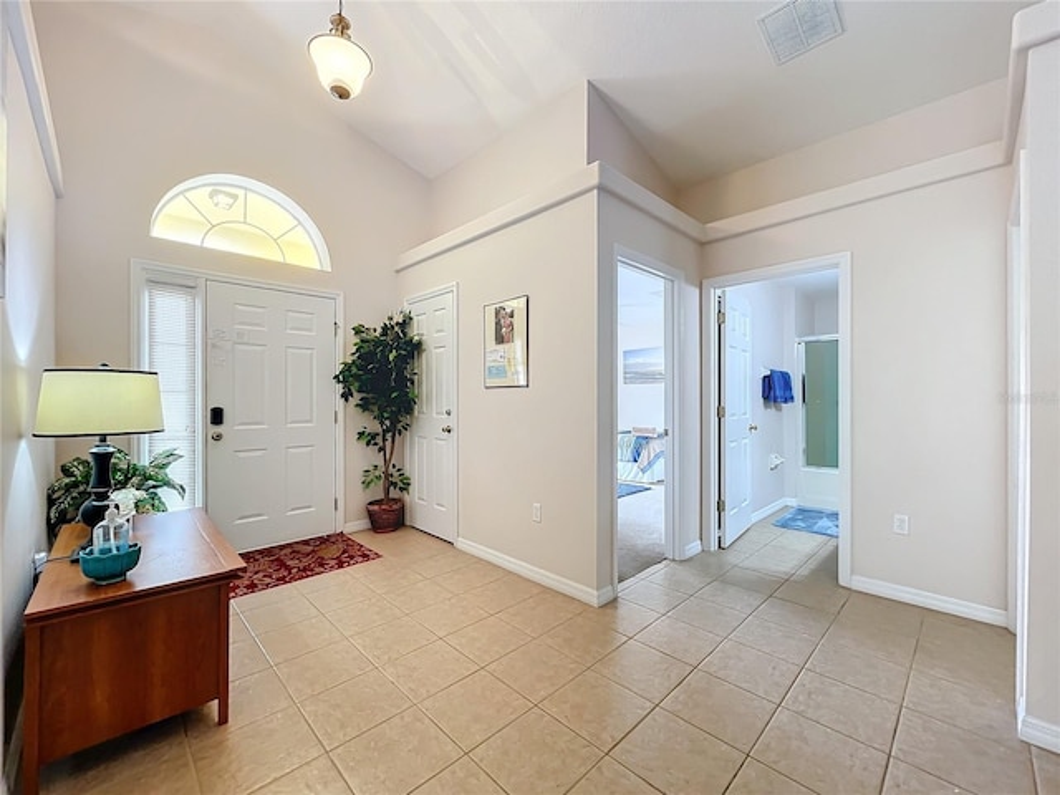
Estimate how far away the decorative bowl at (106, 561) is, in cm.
150.4
